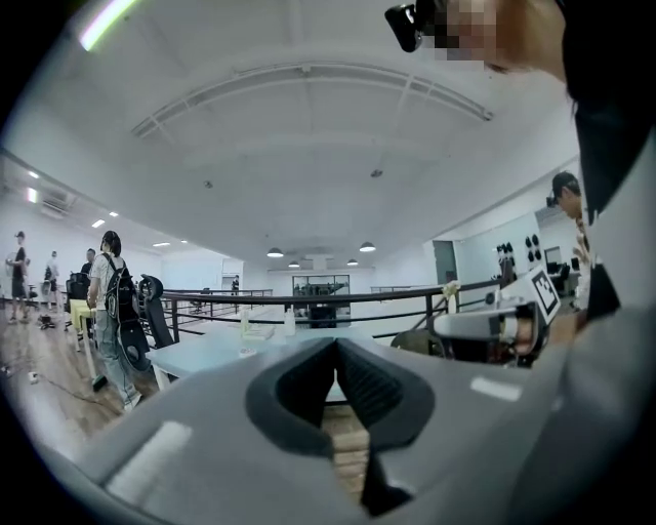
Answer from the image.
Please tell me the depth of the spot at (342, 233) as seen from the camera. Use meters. 6.00
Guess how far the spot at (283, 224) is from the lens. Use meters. 5.24
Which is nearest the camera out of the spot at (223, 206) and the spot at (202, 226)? spot at (202, 226)
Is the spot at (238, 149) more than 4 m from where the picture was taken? no
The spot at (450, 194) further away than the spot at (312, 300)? yes
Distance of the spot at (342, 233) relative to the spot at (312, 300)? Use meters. 4.92
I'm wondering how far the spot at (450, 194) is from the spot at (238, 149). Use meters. 4.37
